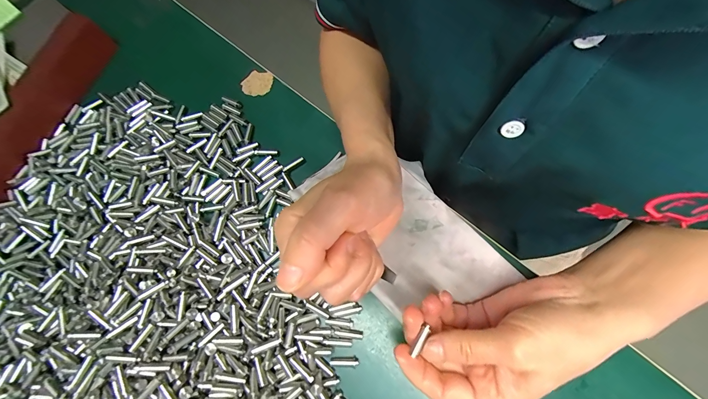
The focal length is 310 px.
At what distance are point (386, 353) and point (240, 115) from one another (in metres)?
0.242

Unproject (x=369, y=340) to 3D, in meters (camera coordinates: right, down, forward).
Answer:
(0.012, 0.107, 0.234)

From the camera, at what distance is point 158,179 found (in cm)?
27.2

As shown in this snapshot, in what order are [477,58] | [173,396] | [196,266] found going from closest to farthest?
[477,58]
[173,396]
[196,266]

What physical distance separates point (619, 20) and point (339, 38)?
229 millimetres

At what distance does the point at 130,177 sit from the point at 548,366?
1.127 ft

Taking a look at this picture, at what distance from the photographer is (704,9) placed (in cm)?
9.0

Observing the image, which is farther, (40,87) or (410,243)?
(40,87)

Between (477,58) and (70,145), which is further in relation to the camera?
(70,145)

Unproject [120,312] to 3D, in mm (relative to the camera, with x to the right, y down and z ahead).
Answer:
(-168, 81, 223)

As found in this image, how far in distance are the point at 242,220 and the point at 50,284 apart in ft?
0.511

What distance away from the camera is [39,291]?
243mm

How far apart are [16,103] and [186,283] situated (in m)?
0.224

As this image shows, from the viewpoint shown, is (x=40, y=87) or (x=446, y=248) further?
(x=40, y=87)

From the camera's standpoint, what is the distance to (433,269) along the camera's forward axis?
241mm

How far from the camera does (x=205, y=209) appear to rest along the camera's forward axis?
26.6cm

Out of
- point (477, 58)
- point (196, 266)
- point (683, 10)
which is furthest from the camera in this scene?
point (196, 266)

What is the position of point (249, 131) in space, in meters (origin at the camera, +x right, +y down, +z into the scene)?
(-0.096, -0.063, 0.286)

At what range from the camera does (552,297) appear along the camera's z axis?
0.187 meters

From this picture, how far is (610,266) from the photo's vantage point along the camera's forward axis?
0.201 meters

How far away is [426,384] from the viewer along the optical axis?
188 mm

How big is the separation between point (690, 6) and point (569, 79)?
0.131 ft

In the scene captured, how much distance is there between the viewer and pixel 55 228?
10.58 inches
